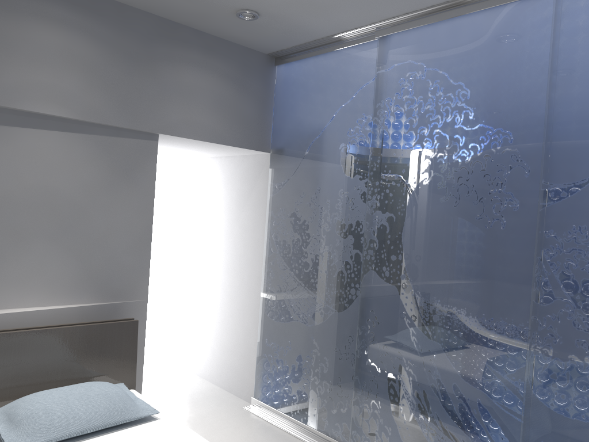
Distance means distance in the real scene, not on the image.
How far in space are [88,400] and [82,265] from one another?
0.90m

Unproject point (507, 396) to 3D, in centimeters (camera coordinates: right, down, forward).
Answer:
(105, 86, 250)

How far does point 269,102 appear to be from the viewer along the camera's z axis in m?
3.98

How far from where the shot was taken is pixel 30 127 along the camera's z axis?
112 inches

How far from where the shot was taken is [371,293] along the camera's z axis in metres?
3.16

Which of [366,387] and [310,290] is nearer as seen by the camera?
[366,387]

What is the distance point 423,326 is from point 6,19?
279cm

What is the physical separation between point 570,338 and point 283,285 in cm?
201

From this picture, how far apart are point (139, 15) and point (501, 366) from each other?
9.56ft

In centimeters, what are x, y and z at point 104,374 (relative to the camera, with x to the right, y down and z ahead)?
(-111, 90, 298)

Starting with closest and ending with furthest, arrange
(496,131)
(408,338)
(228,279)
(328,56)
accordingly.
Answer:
(496,131), (408,338), (328,56), (228,279)

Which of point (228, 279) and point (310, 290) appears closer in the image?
point (310, 290)

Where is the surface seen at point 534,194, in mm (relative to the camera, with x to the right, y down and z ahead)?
(1150, -128, 2449)

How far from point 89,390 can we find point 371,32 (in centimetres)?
266

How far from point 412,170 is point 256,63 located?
5.25 feet

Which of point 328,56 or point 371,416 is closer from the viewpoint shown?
point 371,416

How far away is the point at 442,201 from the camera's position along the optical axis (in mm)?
2818

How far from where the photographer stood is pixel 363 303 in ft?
10.5

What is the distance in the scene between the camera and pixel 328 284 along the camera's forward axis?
11.4 feet

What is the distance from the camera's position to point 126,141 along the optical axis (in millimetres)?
3231

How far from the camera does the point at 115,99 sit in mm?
3124

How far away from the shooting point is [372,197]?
318cm

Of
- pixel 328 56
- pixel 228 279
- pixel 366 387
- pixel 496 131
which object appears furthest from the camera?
pixel 228 279
